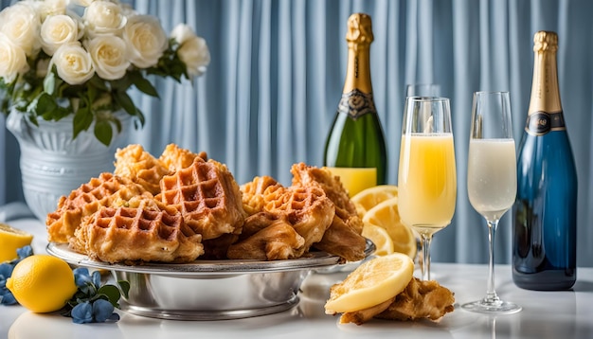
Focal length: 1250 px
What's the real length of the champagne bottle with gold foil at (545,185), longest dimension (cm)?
31
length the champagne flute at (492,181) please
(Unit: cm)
25
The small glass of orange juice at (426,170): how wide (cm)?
6
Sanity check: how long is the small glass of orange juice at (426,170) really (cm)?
20
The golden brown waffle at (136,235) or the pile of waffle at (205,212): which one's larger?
pile of waffle
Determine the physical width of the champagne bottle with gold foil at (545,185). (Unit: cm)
7
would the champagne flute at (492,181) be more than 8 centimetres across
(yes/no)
no
